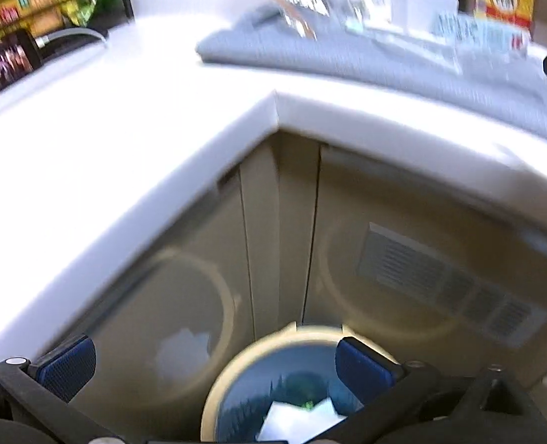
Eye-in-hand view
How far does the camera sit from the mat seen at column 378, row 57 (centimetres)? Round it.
32 centimetres
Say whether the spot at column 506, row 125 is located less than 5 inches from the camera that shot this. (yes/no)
no
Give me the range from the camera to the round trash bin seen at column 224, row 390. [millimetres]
446 millimetres
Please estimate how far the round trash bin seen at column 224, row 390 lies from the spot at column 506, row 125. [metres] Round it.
0.44 metres
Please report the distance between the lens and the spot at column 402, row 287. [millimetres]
414 millimetres
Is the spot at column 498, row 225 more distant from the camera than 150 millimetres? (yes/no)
yes
